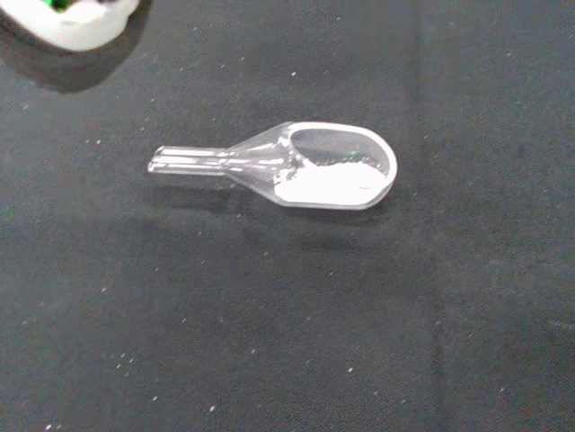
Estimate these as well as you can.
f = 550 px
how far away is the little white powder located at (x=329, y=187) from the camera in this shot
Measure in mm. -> About 229 mm from the camera.
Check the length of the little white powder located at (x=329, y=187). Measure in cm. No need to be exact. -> around 4 cm
